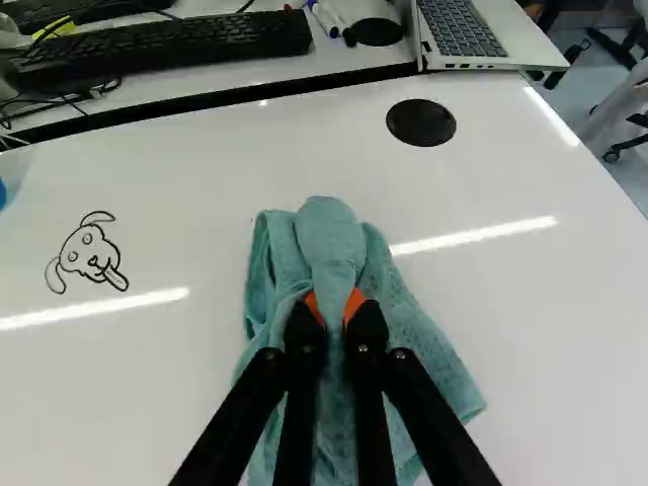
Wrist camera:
- which nearer the black line-drawn dog at pixel (91, 254) vs the glossy white tabletop at pixel (153, 394): The glossy white tabletop.
- sensor-to-round black cap at pixel (420, 123) distance: 0.314 meters.
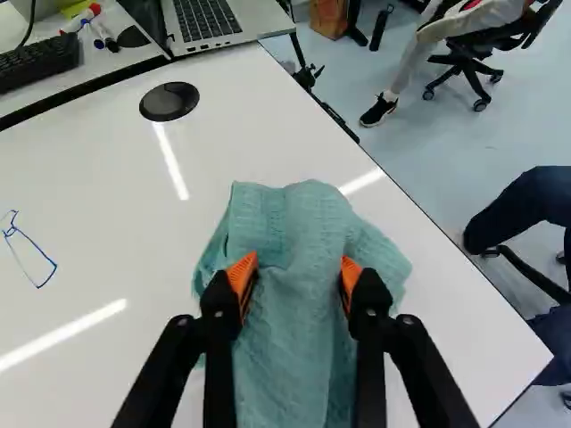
- which nearer the laptop at pixel (207, 20) vs the round black disc at pixel (169, 101): The round black disc.
- sensor-to-green towel at pixel (300, 223) distance: 0.188 meters.
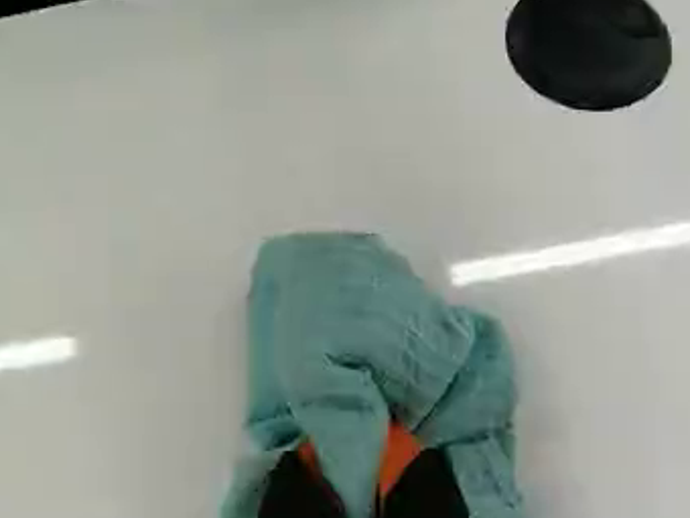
- which nearer the round black disc at pixel (591, 43) vs the spot at pixel (27, 358): The spot at pixel (27, 358).
- sensor-to-spot at pixel (646, 466) distance: 0.197 meters.
